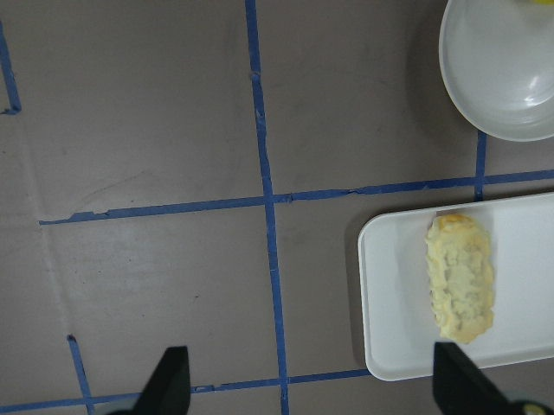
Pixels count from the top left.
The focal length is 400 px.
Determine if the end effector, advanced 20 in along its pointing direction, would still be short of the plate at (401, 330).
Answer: Nope.
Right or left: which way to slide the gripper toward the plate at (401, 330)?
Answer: Right.
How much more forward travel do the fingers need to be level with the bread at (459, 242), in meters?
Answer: About 0.265 m.
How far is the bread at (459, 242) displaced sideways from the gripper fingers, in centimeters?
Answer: 17.8 cm to the right.
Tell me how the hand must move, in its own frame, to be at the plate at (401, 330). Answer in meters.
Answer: 0.138 m to the right; 0.125 m down; 0.325 m forward.
